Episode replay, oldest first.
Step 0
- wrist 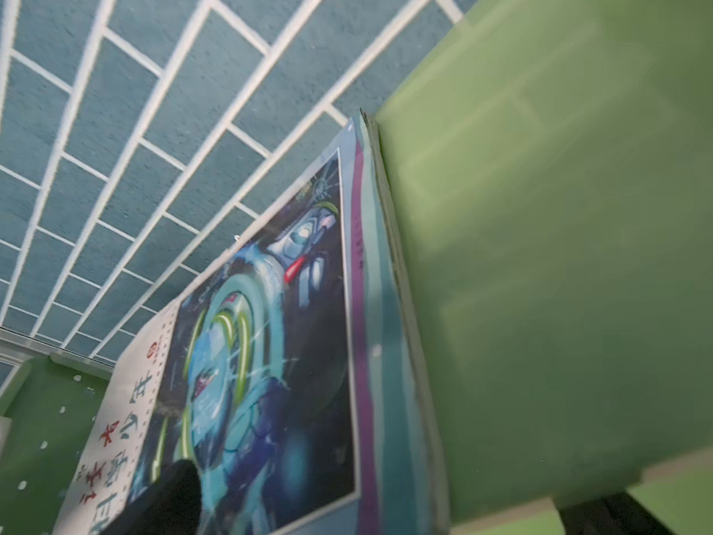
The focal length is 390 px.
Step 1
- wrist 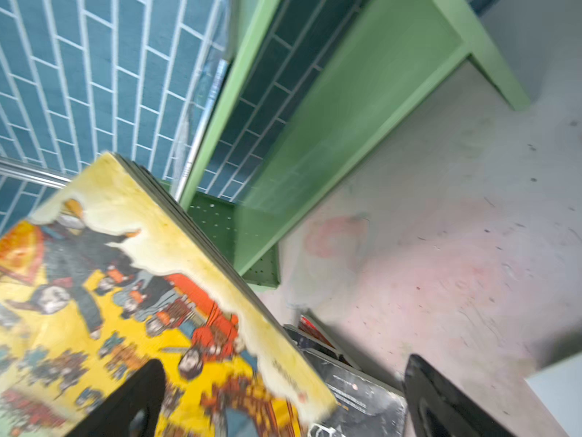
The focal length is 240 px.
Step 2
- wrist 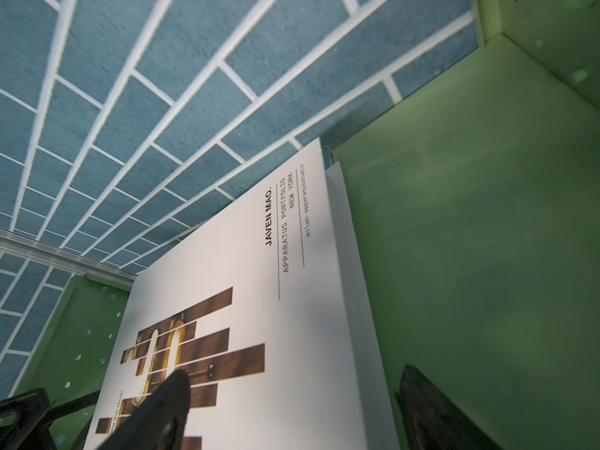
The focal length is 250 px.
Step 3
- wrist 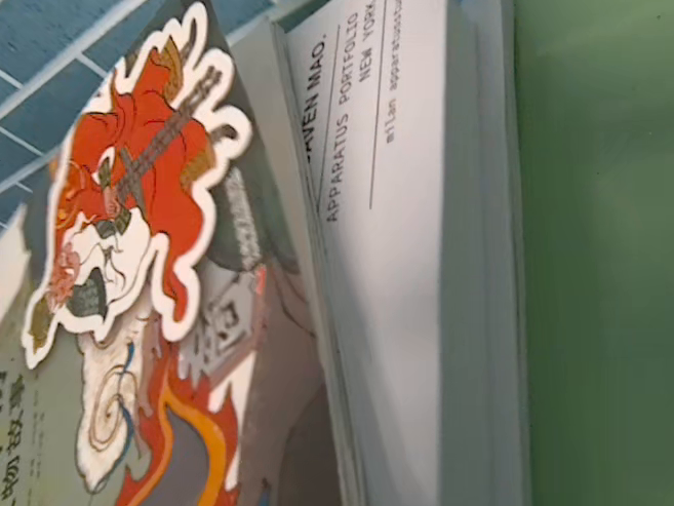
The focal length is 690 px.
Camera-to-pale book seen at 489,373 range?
138 mm
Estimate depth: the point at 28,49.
366 mm
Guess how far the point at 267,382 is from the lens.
137 mm
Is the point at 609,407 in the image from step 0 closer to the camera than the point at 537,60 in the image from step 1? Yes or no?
yes
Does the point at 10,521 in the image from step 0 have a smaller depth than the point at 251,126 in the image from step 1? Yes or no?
yes
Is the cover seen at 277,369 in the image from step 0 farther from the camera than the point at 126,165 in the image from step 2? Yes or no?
no
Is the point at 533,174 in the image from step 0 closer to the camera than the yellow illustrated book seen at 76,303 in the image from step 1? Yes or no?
yes
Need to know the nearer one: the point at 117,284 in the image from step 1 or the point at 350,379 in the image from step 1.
the point at 117,284 in the image from step 1
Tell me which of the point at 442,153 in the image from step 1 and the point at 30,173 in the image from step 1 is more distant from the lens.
the point at 30,173 in the image from step 1
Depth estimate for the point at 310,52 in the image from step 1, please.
406 mm
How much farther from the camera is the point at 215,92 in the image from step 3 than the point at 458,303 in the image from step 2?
74 mm
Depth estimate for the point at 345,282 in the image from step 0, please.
153 mm
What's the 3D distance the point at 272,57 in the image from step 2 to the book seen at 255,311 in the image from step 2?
165 mm
